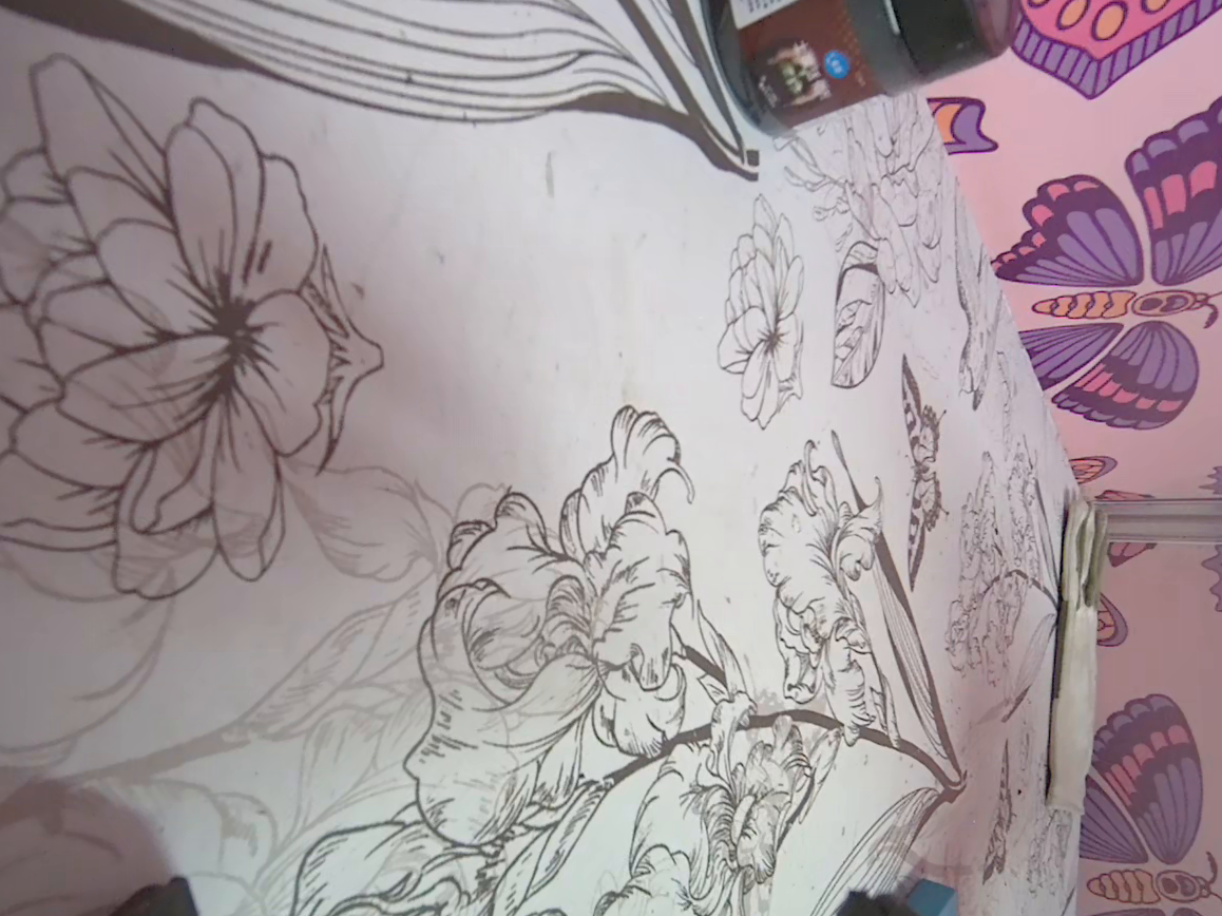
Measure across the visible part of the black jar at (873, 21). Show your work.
True span ≈ 7.5 cm
Opposite edges: (706, 21), (1015, 21)
Span in pixels = 1015 - 706 = 309 px
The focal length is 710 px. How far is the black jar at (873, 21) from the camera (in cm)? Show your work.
Depth = focal length × true span / span in pixels = 710 × 7.5 / 309 = 17.2 cm
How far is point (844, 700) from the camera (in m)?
0.265
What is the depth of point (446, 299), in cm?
12.7
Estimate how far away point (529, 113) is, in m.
0.141
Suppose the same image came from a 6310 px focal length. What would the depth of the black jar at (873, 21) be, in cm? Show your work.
Depth = focal length × true span / span in pixels = 6310 × 7.5 / 309 = 153.2 cm
